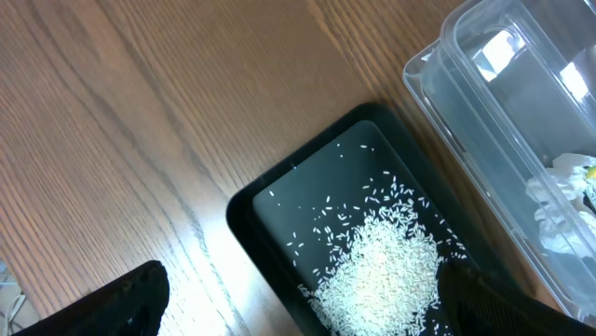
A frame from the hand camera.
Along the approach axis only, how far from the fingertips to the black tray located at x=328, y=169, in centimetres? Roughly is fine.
22 centimetres forward.

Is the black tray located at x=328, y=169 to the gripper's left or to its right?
Confirmed: right.

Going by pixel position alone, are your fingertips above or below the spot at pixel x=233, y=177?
The fingertips appear below the spot at pixel x=233, y=177 in the image.

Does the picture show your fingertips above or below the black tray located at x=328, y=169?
The fingertips appear below the black tray located at x=328, y=169 in the picture.

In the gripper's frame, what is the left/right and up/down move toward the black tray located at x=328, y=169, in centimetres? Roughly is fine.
Shift 3 centimetres right and 7 centimetres down.

